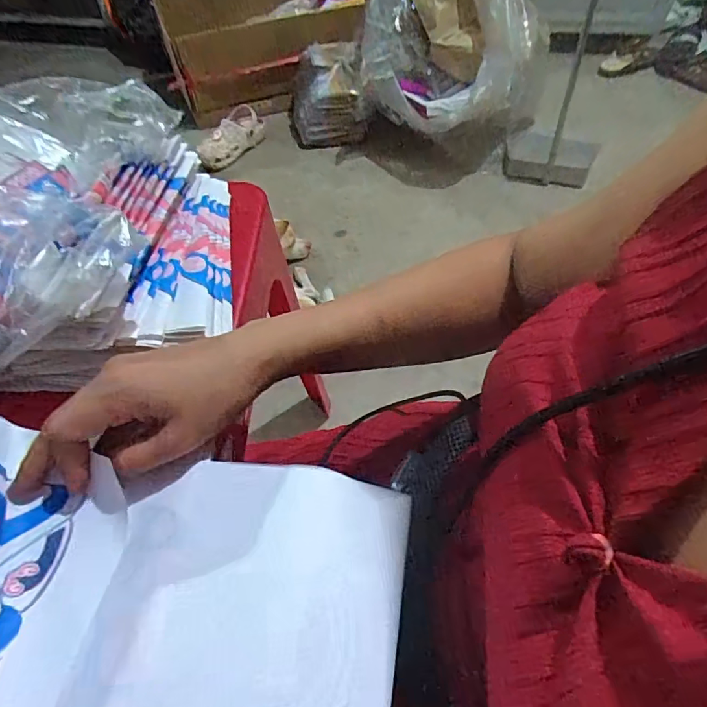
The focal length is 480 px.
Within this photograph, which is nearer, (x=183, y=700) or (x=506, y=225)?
(x=183, y=700)

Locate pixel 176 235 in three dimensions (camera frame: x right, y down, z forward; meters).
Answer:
(-0.148, -0.098, 0.401)

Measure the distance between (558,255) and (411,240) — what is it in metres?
0.955

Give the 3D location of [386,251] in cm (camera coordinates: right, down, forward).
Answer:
(8.3, -25.9, 123.0)

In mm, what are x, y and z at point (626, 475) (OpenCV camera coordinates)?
(92, 41, 162)

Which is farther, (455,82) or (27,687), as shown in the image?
(455,82)

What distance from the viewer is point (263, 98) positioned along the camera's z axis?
1.506m

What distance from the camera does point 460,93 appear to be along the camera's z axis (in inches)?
51.24

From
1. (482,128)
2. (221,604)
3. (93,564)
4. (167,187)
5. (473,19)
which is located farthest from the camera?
(482,128)

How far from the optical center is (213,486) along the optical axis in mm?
280

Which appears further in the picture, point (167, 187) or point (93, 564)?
point (167, 187)

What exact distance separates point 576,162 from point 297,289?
2.843 feet

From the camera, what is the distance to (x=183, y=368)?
28.0 centimetres

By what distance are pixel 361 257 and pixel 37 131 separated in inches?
34.54

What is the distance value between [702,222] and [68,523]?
0.345m

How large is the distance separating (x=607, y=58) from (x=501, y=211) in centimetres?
88.4

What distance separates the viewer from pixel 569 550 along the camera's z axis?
6.22 inches

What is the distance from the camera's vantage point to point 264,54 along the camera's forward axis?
151.0 cm

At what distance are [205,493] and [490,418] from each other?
0.542 ft

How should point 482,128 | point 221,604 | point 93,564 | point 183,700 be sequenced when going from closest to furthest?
point 183,700 < point 221,604 < point 93,564 < point 482,128

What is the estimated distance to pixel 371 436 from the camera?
0.512 m

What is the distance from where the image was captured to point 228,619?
238 millimetres

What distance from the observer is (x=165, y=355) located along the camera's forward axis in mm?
285
